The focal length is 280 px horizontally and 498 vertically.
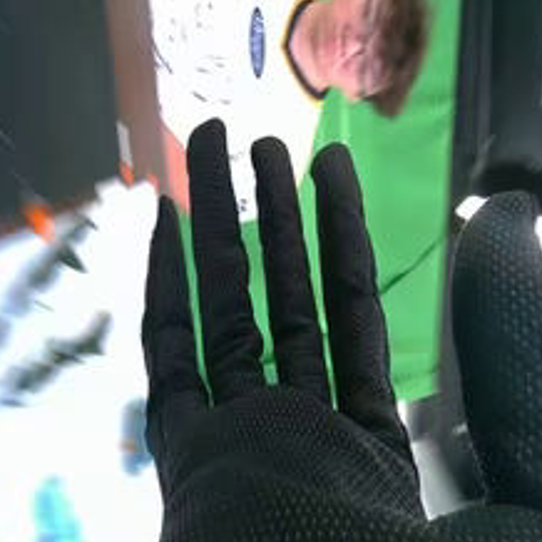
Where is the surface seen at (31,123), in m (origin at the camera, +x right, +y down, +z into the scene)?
(-0.162, -0.056, 0.191)

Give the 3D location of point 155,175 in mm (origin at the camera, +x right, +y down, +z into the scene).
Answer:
(-162, -76, 396)

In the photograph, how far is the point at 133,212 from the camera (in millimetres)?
328

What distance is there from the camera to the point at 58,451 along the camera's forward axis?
0.657ft

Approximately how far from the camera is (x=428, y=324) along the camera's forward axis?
5.187 feet

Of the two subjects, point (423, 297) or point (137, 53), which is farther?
point (423, 297)

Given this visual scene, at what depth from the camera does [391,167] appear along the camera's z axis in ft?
4.722

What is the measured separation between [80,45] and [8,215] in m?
0.117

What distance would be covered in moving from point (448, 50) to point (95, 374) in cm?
164.3

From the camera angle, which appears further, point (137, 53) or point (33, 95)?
point (137, 53)

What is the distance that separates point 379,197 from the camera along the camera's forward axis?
1.469 m

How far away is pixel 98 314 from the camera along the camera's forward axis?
0.252 m

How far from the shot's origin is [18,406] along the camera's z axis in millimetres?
173

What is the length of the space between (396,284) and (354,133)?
0.535m

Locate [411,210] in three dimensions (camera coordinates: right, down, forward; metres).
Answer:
(0.750, -0.183, 1.480)

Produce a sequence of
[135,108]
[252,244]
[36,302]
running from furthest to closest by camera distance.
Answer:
[252,244] → [135,108] → [36,302]

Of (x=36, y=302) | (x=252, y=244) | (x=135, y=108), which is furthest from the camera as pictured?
(x=252, y=244)

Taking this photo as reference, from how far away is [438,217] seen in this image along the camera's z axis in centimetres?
149.2

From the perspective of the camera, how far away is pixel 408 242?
59.46 inches

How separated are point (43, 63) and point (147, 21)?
9.06 inches

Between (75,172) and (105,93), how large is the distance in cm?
7.4

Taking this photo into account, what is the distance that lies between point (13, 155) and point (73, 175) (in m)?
0.051
